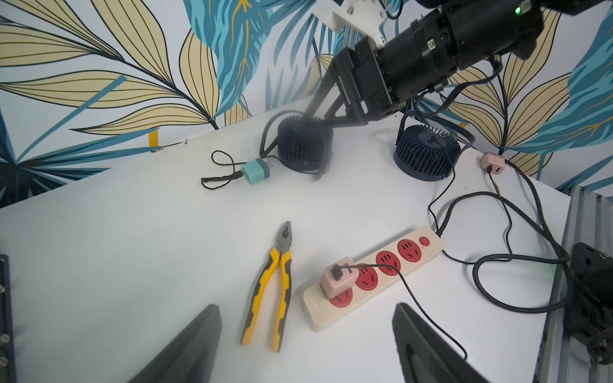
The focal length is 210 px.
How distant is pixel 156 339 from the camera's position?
26.4cm

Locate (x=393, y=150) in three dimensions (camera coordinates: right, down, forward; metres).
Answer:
(0.229, -0.098, 0.563)

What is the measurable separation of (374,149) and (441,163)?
0.512 ft

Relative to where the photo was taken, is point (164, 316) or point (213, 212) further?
point (213, 212)

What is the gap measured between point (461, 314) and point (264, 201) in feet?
1.170

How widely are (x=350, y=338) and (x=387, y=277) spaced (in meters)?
0.093

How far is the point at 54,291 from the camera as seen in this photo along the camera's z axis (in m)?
0.290

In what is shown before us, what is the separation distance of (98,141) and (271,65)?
1.452 feet

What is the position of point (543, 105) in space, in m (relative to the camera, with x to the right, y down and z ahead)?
(0.561, -0.188, 0.506)

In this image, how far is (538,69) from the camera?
1.600 feet

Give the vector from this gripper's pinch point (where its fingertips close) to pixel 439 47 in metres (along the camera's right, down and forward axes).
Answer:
(0.117, -0.168, 0.093)

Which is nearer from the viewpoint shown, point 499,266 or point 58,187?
point 499,266

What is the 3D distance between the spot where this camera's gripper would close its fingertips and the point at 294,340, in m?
0.221

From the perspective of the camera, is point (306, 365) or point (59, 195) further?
point (59, 195)

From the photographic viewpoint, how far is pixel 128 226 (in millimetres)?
362

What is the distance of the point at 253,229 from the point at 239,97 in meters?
0.386

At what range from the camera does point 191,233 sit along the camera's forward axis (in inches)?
14.23

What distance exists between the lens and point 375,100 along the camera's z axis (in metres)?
0.206

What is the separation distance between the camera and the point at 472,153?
0.585 m

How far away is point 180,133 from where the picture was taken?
20.86 inches

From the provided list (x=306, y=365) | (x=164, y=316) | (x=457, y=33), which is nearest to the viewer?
(x=457, y=33)

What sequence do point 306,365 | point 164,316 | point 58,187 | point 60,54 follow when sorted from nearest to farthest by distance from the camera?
point 306,365 < point 164,316 < point 60,54 < point 58,187

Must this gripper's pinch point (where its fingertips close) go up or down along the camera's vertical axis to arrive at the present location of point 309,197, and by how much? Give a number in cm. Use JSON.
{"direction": "up", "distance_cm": 3.8}

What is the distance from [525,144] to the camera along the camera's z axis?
1.836 feet

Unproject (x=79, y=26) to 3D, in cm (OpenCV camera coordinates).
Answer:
(-35.6, -24.3, 33.8)

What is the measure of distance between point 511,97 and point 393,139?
0.295 metres

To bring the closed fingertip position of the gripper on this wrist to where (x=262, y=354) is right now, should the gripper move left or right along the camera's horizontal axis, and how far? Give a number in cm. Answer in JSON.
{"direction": "left", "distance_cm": 5.3}
